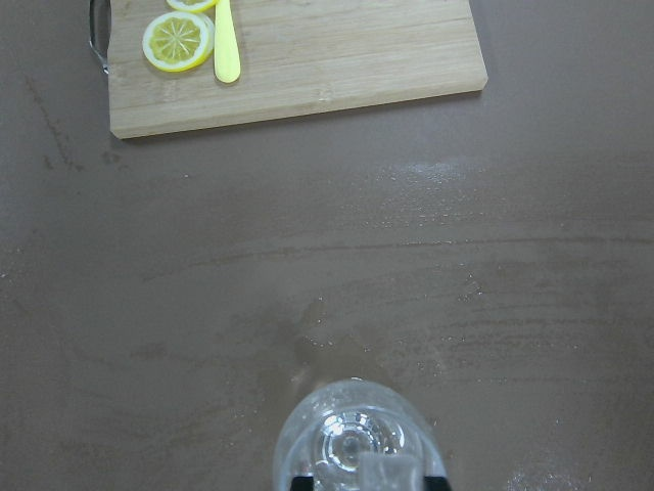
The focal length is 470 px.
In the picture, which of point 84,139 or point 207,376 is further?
point 84,139

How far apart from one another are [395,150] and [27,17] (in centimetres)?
37.3

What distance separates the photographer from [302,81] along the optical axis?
41.0cm

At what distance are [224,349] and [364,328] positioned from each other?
11.2 centimetres

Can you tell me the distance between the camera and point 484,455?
352mm

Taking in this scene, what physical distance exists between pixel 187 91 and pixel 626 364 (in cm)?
42.1

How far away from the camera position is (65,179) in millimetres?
408

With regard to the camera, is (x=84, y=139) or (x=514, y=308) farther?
(x=84, y=139)

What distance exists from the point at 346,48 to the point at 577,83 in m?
0.211

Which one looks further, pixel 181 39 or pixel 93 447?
pixel 181 39

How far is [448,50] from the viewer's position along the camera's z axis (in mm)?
416

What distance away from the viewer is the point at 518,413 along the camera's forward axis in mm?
359

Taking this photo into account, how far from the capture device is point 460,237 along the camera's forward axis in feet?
1.287

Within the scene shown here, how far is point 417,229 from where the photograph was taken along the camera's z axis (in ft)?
1.294

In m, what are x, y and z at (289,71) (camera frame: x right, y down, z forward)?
(-0.034, -0.151, 0.412)

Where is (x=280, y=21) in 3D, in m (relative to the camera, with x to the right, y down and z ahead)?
(-0.043, -0.199, 0.423)

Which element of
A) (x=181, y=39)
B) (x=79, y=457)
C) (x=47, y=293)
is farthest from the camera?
(x=181, y=39)

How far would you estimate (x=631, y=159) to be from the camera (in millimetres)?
408

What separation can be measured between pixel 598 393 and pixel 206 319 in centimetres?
31.0

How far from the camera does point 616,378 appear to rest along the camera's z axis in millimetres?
364

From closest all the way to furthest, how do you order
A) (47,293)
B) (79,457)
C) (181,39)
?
(79,457)
(47,293)
(181,39)

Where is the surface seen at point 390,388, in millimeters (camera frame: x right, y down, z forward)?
(48, 111, 364)

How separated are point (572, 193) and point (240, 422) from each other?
33.0cm
